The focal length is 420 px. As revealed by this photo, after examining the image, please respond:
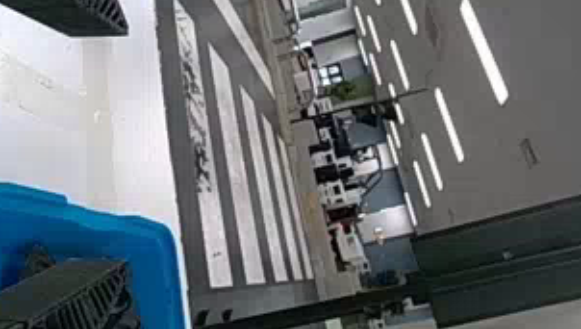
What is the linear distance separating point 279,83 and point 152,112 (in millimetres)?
6940

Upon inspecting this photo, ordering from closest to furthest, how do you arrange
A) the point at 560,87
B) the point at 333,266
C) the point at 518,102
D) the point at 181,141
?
the point at 181,141, the point at 560,87, the point at 518,102, the point at 333,266

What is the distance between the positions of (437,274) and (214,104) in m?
2.571

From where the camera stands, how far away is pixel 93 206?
44.3 cm

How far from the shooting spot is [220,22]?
4.697 metres

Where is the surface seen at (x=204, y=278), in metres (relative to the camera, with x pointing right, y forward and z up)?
(-0.524, 2.561, -0.690)

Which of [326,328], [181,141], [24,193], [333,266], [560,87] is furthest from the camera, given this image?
[333,266]

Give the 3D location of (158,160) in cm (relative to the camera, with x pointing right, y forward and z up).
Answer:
(-19.8, 62.0, 0.6)

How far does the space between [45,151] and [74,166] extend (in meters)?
0.041

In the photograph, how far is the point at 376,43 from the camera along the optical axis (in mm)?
7773

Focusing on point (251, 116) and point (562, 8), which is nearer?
point (562, 8)

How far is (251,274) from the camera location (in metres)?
3.468

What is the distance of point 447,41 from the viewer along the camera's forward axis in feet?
18.570

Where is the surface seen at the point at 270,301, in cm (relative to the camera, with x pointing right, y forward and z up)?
(-18.9, 384.2, -123.6)

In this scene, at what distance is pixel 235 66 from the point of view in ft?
15.927

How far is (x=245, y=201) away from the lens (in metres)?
3.846

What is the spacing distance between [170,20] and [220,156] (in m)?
1.137

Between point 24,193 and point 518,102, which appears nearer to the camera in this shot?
point 24,193

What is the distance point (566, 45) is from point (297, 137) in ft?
16.189

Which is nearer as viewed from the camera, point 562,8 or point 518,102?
point 562,8

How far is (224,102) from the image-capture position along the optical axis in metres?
3.913

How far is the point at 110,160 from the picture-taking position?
49.7 centimetres

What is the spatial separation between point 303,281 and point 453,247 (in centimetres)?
416.6
